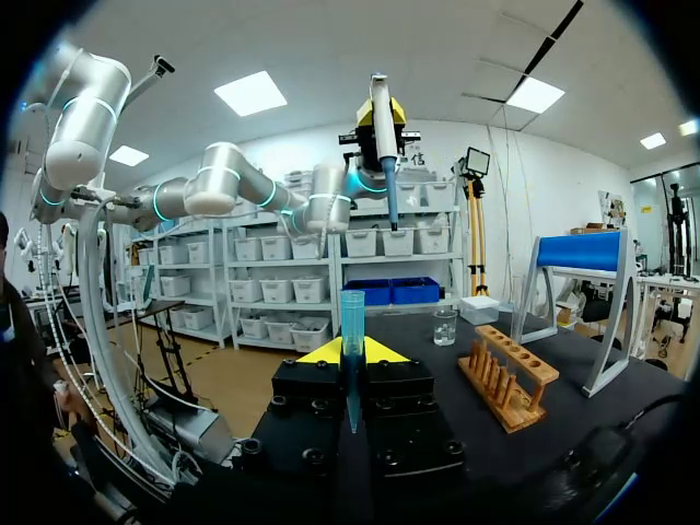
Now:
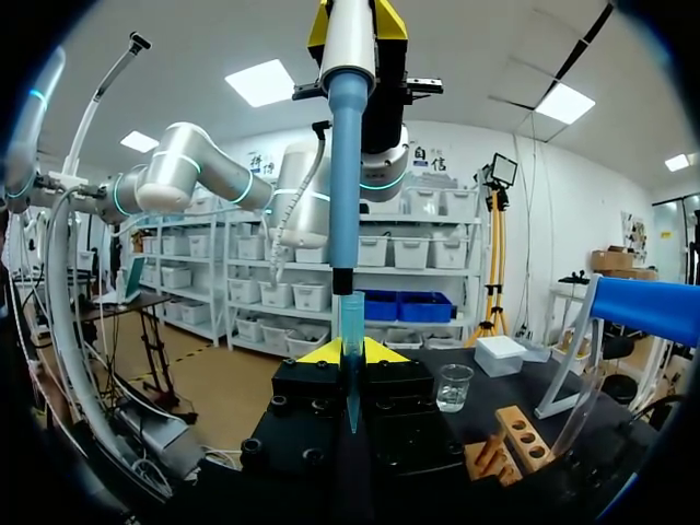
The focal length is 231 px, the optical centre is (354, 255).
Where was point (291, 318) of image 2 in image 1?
[293, 312]
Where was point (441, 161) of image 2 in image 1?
[420, 156]
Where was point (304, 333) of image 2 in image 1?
[306, 325]
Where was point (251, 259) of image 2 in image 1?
[250, 260]
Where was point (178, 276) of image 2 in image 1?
[179, 283]
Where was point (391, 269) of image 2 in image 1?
[381, 258]
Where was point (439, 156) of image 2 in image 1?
[417, 152]
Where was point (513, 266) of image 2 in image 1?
[493, 247]
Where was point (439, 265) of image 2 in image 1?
[424, 250]
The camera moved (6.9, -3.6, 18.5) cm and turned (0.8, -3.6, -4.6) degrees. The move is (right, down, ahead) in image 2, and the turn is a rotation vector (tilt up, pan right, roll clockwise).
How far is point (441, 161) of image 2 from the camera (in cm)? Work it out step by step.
In image 1: (420, 156)
Lens distortion: too large to triangulate
Estimated depth: about 225.0 cm
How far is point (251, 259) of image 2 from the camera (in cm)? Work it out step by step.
In image 1: (250, 260)
Lens distortion: too large to triangulate
Estimated depth: about 204.2 cm
